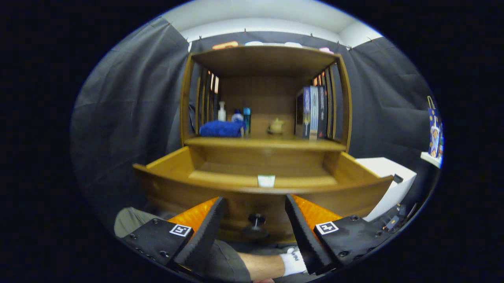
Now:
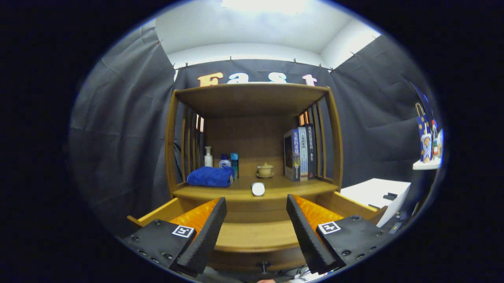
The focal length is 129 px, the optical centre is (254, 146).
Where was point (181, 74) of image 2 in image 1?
[195, 45]
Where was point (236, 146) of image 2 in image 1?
[249, 104]
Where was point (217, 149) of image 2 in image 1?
[231, 106]
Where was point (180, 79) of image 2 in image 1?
[194, 50]
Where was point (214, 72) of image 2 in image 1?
[228, 41]
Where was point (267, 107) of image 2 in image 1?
[281, 67]
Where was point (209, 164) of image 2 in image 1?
[222, 118]
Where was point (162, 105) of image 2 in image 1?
[177, 72]
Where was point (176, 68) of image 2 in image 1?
[190, 41]
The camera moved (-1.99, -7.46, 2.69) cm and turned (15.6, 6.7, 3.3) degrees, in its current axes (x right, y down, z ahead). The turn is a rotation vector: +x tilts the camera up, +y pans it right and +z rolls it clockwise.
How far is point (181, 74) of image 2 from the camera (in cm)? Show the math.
Same point in image 1: (195, 45)
Lens distortion: too large to triangulate
Depth by eye ≈ 111.2 cm
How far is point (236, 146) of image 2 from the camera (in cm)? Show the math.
Same point in image 1: (249, 104)
Lens distortion: too large to triangulate
Depth by eye ≈ 72.3 cm
